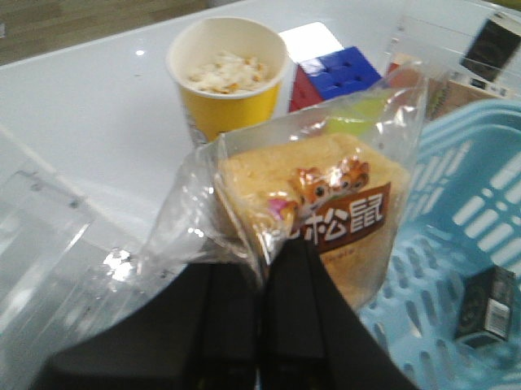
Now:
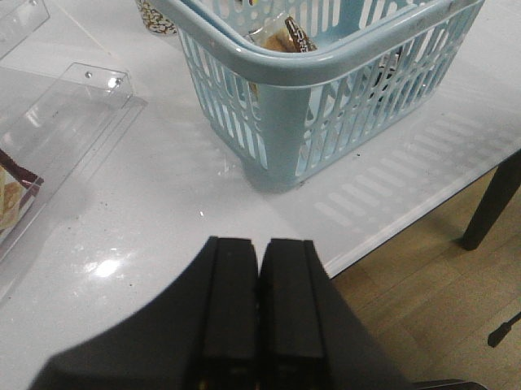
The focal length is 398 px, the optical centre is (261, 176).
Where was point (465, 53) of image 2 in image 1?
out of view
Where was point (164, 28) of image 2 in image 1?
hidden
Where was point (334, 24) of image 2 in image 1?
[425, 212]
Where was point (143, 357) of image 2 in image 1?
on the gripper
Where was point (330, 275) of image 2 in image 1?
out of view
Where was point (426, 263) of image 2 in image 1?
hidden
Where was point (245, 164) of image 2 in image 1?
out of view
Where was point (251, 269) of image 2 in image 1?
on the gripper
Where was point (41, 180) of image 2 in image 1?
out of view
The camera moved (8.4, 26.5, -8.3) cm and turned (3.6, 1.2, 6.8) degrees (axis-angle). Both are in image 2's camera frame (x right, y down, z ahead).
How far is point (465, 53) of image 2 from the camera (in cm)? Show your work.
Same point in image 1: out of view, so can't triangulate
Depth ≈ 55.8 cm
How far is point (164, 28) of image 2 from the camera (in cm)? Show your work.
Same point in image 1: hidden, so can't triangulate
Depth ≈ 59.5 cm
